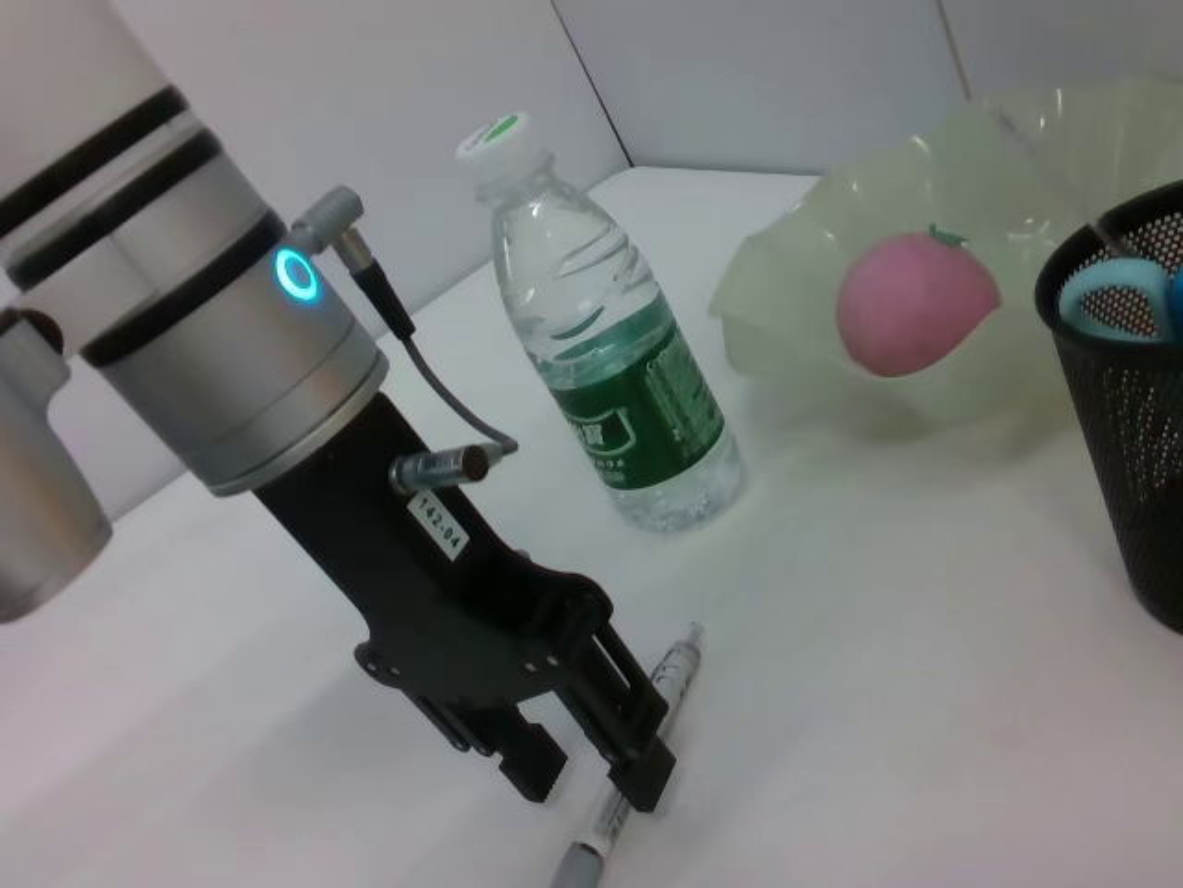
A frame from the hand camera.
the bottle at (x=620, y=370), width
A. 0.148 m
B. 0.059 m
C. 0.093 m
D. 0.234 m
B
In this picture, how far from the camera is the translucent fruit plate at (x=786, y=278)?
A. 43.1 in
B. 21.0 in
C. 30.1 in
B
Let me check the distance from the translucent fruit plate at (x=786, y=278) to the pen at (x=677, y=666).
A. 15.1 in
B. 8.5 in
B
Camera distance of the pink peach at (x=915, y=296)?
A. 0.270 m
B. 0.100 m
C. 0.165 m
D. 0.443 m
D
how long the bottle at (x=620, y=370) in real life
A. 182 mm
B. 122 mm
A
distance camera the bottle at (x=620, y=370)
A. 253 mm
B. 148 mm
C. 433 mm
C
